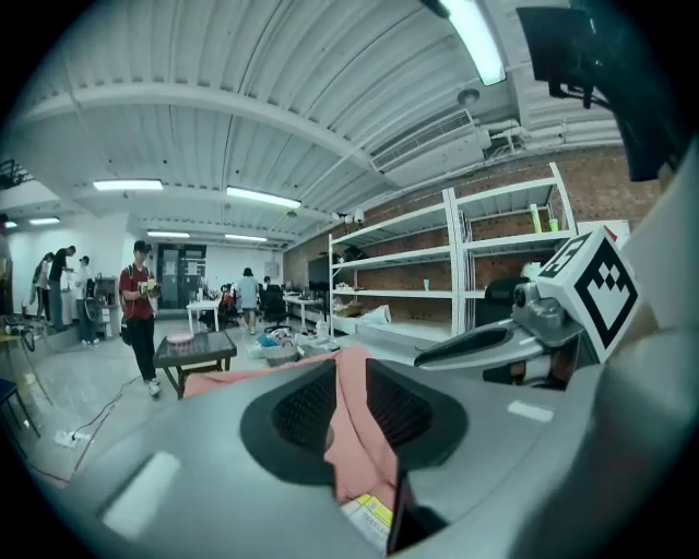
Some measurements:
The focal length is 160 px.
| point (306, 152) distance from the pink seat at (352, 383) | 2.59 m |
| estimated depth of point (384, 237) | 2.53 m |
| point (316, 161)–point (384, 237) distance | 1.56 m |
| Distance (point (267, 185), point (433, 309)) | 3.38 m |
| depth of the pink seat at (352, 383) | 0.53 m |
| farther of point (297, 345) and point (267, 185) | point (267, 185) |
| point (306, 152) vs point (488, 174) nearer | point (488, 174) |
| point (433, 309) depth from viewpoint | 2.08 m |
